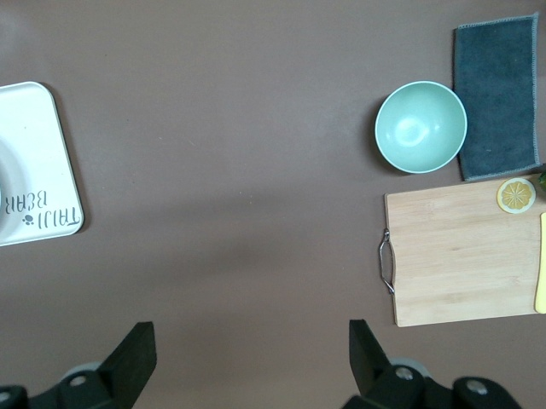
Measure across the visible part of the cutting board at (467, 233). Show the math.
Real size: about 23.5 cm
Edges: (463, 184), (476, 318)
Size in the image = sqrt((476 - 463)^2 + (318 - 184)^2) = 135 px
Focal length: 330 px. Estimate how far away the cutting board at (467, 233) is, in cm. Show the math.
Depth = focal length * real size / size in the image = 330 * 23.5 / 135 = 57.4 cm
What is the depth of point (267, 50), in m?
0.528
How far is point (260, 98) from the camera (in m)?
0.540
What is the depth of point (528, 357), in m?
0.576
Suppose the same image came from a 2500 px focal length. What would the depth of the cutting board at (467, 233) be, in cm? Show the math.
Depth = focal length * real size / size in the image = 2500 * 23.5 / 135 = 435.2 cm
